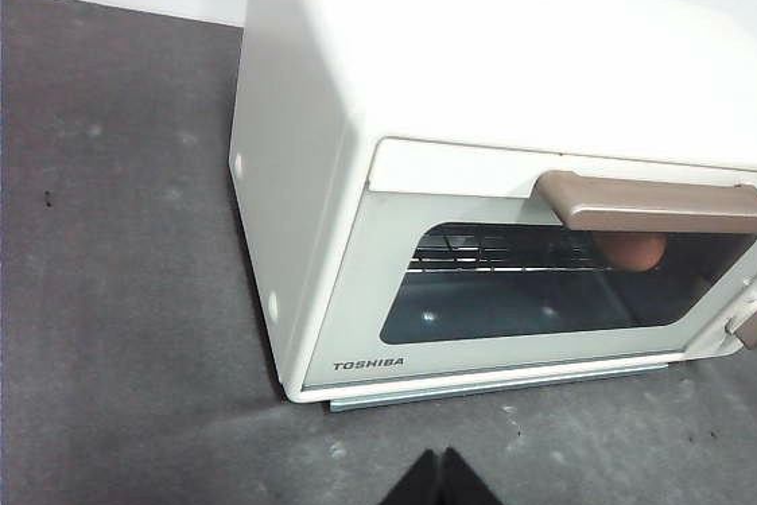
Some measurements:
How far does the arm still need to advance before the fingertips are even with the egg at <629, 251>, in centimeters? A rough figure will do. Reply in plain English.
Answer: Measured along the approach axis, the fingertips are short of the egg at <629, 251> by 21 centimeters.
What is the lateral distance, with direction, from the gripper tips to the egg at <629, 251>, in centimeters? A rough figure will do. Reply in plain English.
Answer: In the left-right direction, the egg at <629, 251> is displaced from the claw by 10 centimeters right.
